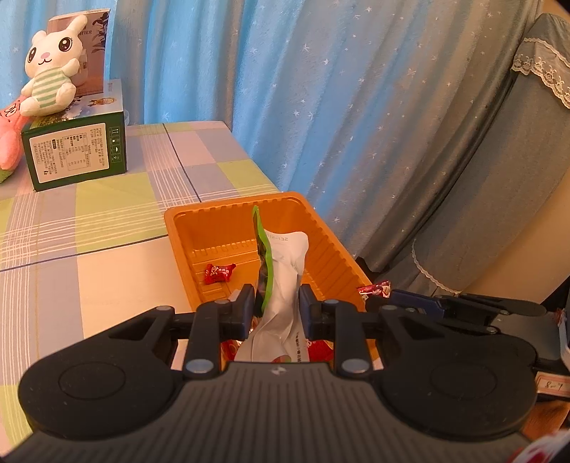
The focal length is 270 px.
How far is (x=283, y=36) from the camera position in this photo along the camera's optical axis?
625 mm

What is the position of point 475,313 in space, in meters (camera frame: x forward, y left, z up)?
(0.156, -0.153, -0.068)

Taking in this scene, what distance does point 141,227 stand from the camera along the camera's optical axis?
0.373 m

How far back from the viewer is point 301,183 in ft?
3.425

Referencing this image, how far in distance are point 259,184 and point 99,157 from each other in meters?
0.319

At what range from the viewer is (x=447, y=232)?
963mm

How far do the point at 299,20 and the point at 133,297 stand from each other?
2.544ft

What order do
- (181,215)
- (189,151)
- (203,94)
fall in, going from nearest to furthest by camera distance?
(181,215), (189,151), (203,94)

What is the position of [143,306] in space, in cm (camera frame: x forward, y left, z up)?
(28.9, 16.7, -10.0)

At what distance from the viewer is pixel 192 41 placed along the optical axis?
59.4 centimetres

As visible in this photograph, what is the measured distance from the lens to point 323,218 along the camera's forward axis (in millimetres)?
1240

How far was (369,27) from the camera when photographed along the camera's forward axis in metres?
0.620

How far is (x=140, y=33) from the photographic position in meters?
0.455

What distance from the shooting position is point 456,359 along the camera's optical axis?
0.177 feet

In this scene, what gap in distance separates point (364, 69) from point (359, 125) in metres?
0.216

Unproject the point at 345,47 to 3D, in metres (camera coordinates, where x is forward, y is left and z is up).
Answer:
(0.656, -0.203, 0.537)

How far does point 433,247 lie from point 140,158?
115.1 cm

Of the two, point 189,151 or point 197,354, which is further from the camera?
point 189,151

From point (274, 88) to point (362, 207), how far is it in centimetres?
65.4

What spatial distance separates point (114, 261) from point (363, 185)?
3.259ft

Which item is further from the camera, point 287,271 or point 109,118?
point 109,118

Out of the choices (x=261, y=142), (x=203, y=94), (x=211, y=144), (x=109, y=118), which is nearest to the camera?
(x=109, y=118)
